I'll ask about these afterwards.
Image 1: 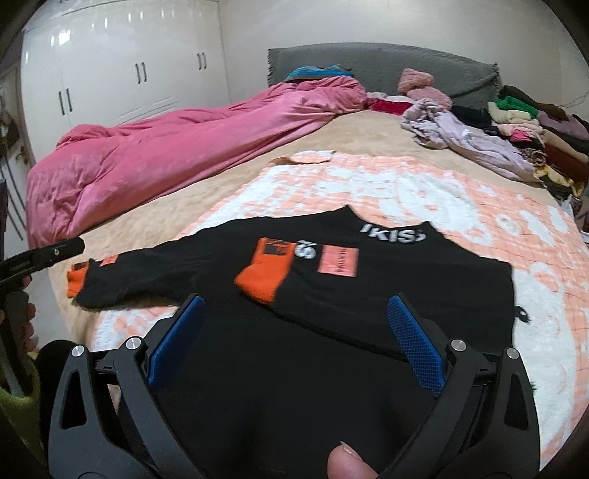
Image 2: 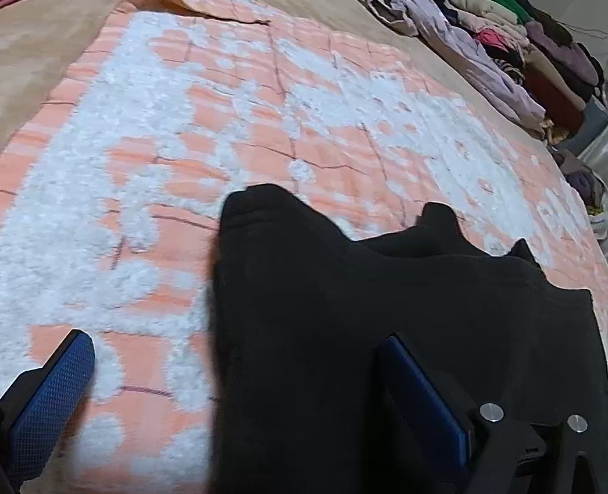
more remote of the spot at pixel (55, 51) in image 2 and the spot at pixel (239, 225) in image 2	The spot at pixel (55, 51) in image 2
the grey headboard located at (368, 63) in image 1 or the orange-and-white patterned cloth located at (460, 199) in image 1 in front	The orange-and-white patterned cloth
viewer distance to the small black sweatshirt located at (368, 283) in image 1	24.2 cm
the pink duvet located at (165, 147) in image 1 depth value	54.9 cm
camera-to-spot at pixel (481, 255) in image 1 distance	26.1 cm
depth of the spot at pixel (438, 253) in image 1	26.0 cm
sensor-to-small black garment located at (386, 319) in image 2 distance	14.1 cm
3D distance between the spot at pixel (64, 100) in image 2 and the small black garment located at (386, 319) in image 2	20.6 cm
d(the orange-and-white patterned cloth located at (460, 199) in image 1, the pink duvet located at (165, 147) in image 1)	76.5 cm
